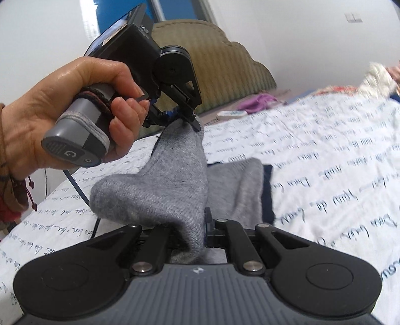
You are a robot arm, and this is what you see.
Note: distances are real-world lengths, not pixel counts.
Operator: Can you estimate how far the spot at <64, 36> is from the spot at <294, 143>? Tell me briefly.
Robot: It comes to 1384mm.
Operator: Please report the distance between the lens and the spot at <294, 143>. Tell me briefly.
Robot: 403mm.
Operator: I'd like the distance from the camera to the spot at <301, 203>. Tell me briefly.
Robot: It's 226mm away.
